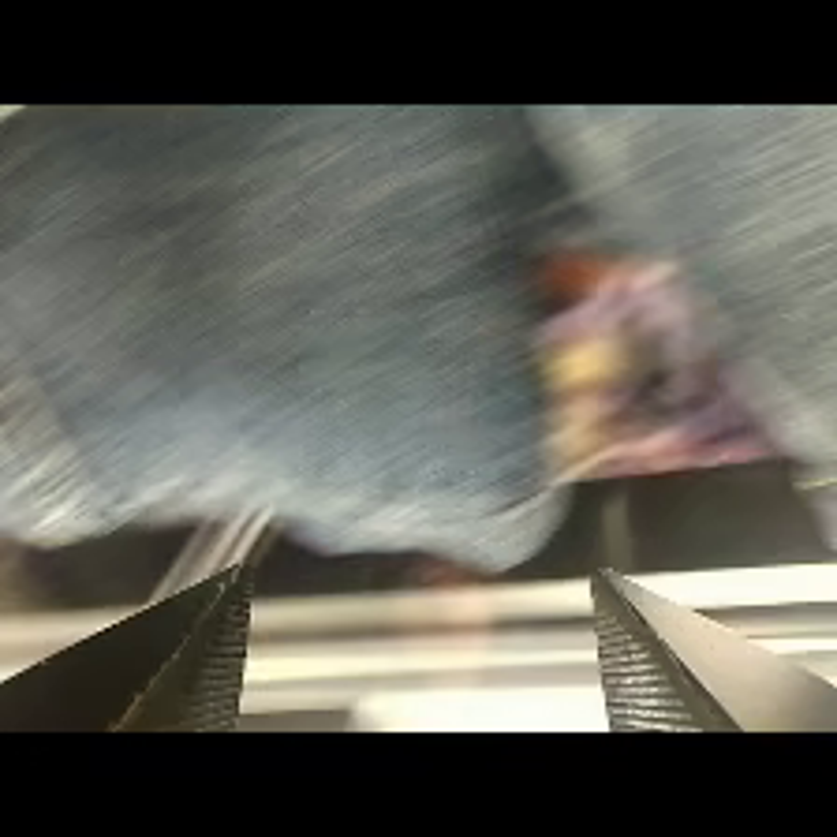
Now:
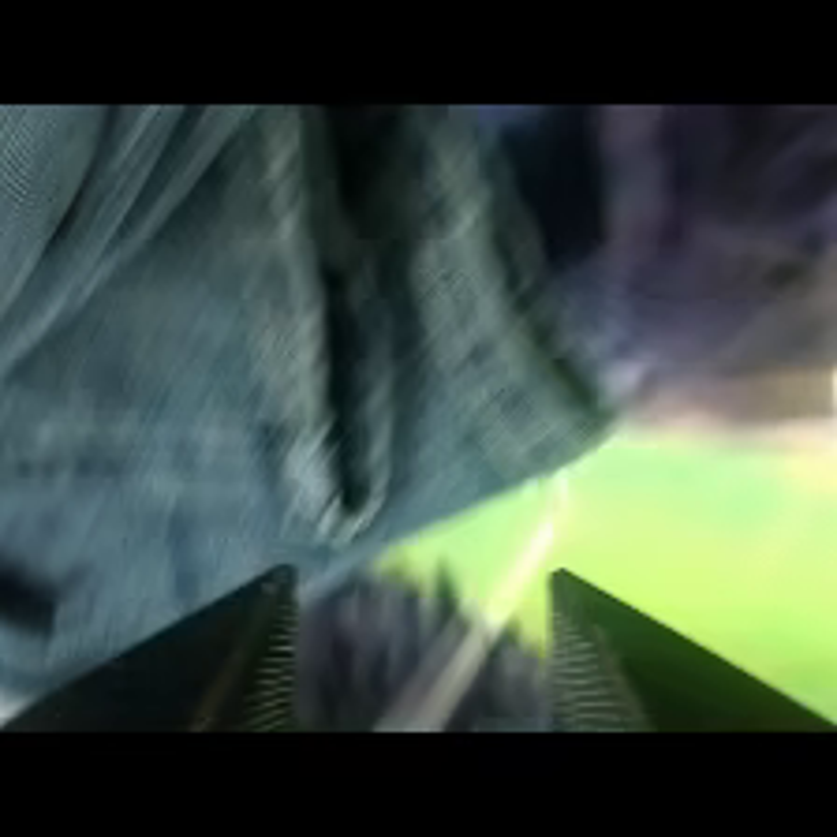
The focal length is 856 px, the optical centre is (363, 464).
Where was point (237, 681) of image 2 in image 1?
on the gripper
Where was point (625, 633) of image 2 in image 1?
on the gripper
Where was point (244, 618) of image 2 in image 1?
on the gripper
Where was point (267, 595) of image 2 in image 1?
on the gripper
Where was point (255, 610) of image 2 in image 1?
on the gripper
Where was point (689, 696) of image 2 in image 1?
on the gripper
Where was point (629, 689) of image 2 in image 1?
on the gripper
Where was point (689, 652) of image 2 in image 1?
on the gripper
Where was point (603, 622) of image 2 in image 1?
on the gripper
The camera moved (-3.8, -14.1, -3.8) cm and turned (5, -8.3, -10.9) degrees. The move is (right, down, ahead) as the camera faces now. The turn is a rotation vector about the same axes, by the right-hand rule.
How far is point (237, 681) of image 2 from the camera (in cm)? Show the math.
Match in image 1: it moves with the camera, so can't triangulate
Estimated depth ~ 13.0 cm
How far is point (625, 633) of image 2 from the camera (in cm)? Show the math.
Match in image 1: it moves with the camera, so can't triangulate
Estimated depth ~ 13.4 cm
